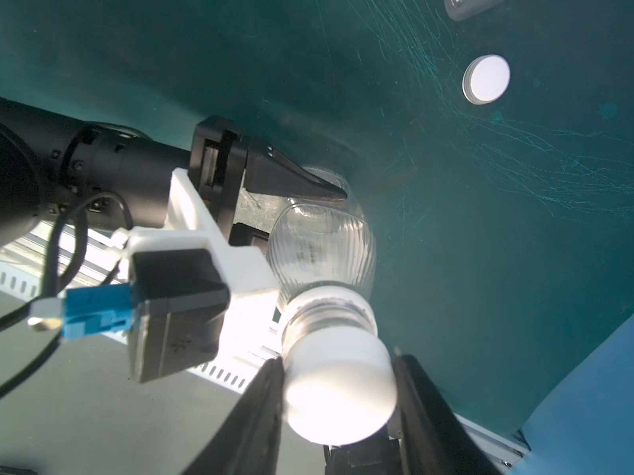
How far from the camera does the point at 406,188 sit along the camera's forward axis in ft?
0.953

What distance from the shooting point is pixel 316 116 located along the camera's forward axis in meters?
0.267

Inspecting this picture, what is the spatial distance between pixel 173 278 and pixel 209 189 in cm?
7.0

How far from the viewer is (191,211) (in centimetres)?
12.2

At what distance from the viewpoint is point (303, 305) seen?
109 millimetres

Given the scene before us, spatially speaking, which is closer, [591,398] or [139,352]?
[139,352]

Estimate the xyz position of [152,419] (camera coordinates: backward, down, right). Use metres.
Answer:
(-0.433, 0.256, -0.246)

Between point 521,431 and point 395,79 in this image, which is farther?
point 521,431

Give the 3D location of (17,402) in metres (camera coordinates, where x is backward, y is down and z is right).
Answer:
(-0.423, 0.220, -0.428)

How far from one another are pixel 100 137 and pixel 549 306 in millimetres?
494

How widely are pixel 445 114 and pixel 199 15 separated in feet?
0.822

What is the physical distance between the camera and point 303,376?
0.086 meters

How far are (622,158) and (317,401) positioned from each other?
0.407 metres

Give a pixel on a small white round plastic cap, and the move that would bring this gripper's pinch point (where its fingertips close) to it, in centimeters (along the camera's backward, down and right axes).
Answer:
[340,394], offset (1.0, 0.0, -0.3)

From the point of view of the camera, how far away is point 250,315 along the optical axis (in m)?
0.099

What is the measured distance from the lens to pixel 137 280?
85mm

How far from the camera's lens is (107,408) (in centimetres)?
42.6

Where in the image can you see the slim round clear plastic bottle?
[322, 250]
